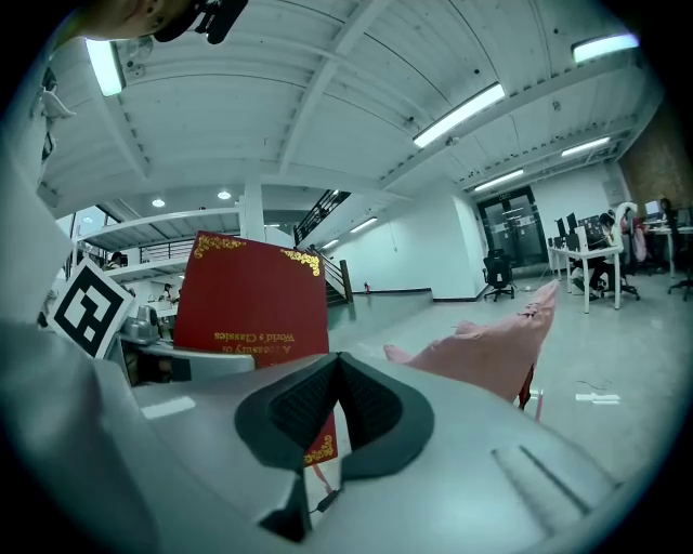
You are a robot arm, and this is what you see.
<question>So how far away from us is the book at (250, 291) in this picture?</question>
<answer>17.2 cm from the camera.</answer>
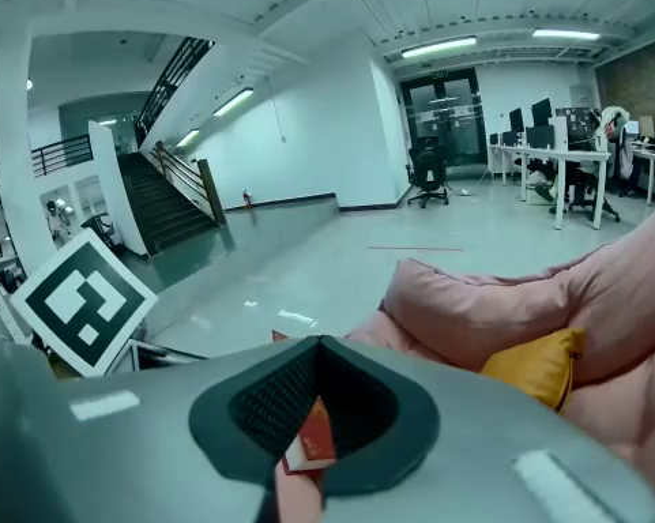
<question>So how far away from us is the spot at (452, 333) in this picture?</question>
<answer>37.3 cm from the camera.</answer>
